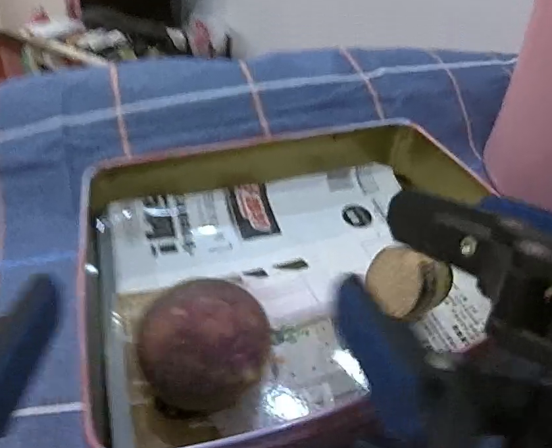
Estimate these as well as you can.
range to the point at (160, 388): 0.126m
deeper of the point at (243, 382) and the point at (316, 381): The point at (316, 381)
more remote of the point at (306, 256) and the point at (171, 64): The point at (171, 64)
